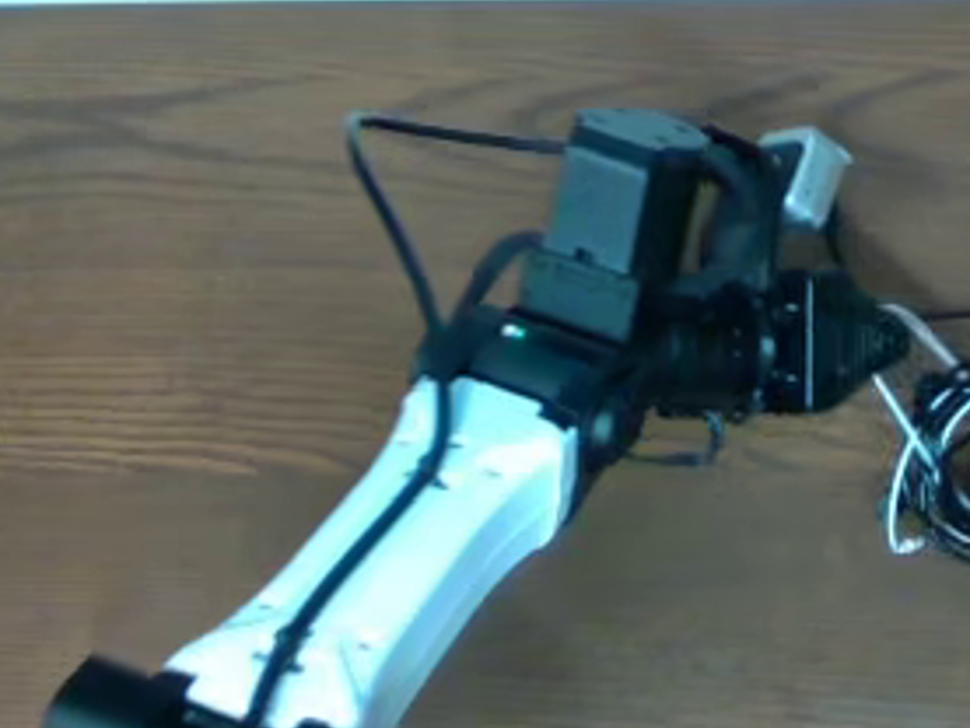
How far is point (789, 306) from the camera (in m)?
0.714
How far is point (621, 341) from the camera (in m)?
0.647
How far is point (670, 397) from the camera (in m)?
0.703
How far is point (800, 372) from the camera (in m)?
0.712
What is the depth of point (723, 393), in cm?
71.7
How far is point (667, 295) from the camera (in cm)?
69.5
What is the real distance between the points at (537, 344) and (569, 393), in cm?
3.2
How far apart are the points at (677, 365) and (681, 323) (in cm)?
1.8
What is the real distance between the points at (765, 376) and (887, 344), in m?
0.095
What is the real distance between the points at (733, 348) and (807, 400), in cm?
4.0
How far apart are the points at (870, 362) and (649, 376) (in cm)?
17.0
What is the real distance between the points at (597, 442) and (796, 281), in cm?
14.7
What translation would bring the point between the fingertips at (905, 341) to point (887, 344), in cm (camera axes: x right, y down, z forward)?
-1.0, 0.3, -1.0
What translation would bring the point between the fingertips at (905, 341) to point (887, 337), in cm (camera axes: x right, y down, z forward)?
-1.0, 0.0, -1.0
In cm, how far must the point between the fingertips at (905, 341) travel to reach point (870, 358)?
3.0
